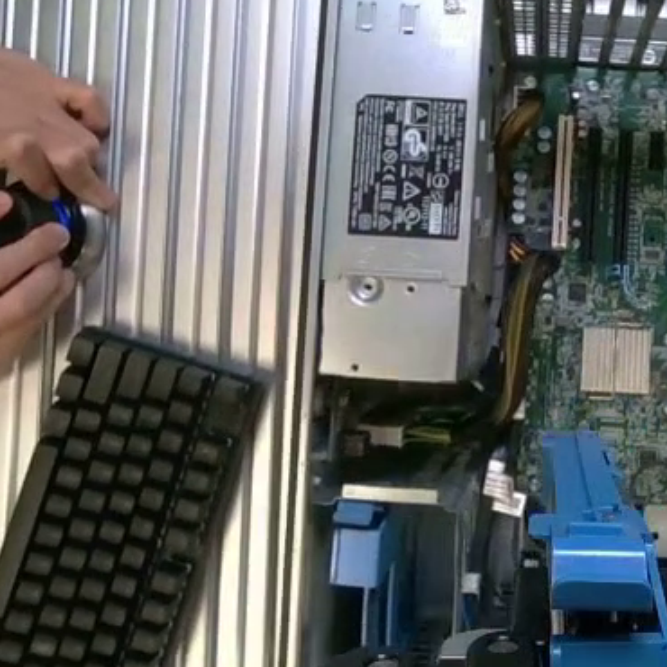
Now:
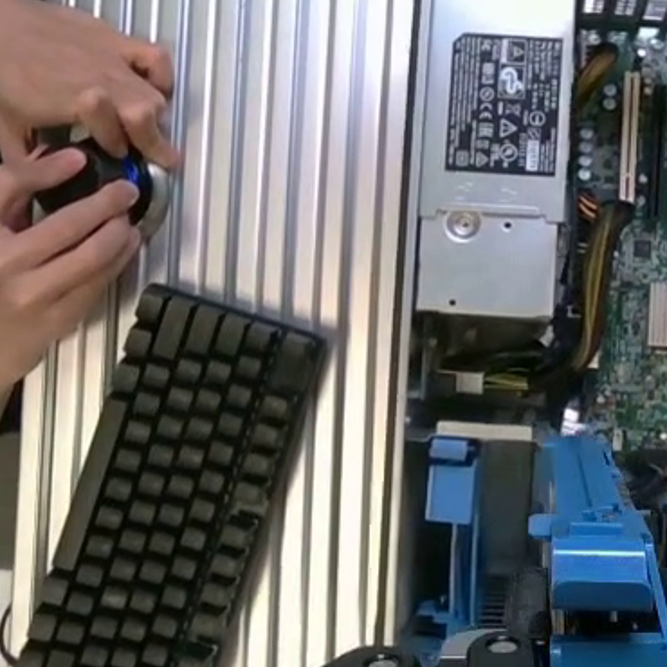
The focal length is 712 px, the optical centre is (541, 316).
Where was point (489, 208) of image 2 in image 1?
[392, 272]
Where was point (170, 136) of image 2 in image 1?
[106, 176]
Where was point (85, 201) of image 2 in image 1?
[14, 245]
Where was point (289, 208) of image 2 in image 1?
[225, 249]
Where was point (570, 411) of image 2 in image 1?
[495, 463]
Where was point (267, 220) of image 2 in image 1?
[204, 262]
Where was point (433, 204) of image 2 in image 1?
[336, 267]
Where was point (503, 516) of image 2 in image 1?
[434, 563]
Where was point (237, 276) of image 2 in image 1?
[173, 319]
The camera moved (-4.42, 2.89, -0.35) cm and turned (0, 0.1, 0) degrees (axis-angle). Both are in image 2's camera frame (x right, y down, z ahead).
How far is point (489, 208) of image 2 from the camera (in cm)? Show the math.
In image 1: (392, 272)
Lens distortion: small
Corrected for the turn = (392, 272) rotated by (0, -0.1, 0) degrees = (391, 272)
Parallax in x = 391 - 489 = -98 px
Pixels from centre = 391 - 541 = -150 px
Depth = (focal length * move right - pixels from centre * move ahead) / parallax = (712 * (-4.42) - (-150) * (-0.35)) / (-98) = (-3147.04 - 52.5) / (-98) = -3199.54 / (-98) = 32.6 cm
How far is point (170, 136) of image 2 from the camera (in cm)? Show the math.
In image 1: (106, 176)
Lens distortion: small
Corrected for the turn = (106, 176) rotated by (0, -0.1, 0) degrees = (104, 176)
Parallax in x = 104 - 170 = -66 px
Pixels from centre = 104 - 541 = -437 px
Depth = (focal length * move right - pixels from centre * move ahead) / parallax = (712 * (-4.42) - (-437) * (-0.35)) / (-66) = (-3147.04 - 152.95) / (-66) = -3299.99 / (-66) = 50.0 cm
